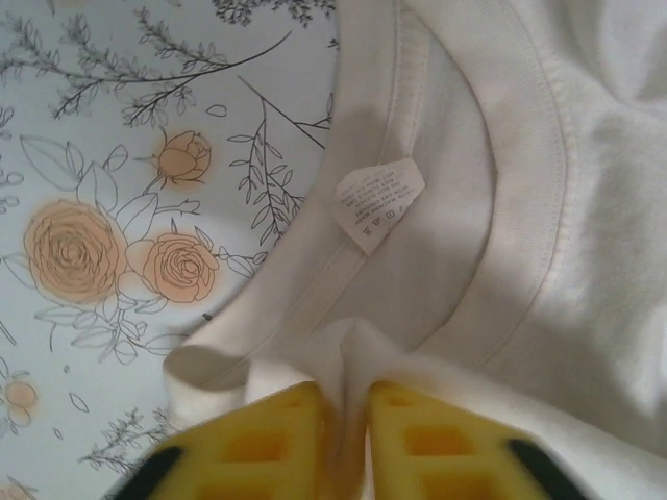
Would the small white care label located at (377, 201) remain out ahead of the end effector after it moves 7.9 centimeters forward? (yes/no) no
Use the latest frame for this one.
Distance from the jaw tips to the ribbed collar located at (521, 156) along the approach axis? 5.7 centimeters
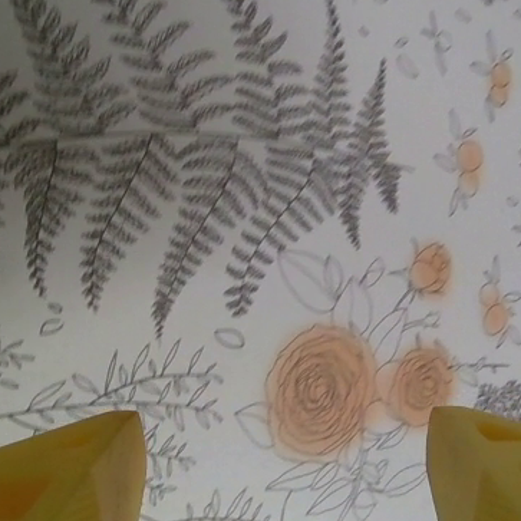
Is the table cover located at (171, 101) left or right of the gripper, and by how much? left by 2.9 centimeters
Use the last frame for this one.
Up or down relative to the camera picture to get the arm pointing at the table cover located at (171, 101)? up
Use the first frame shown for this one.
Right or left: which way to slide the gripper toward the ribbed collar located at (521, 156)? right
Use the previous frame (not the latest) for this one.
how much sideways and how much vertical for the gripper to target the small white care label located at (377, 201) right by 1.2 centimeters / up by 2.6 centimeters
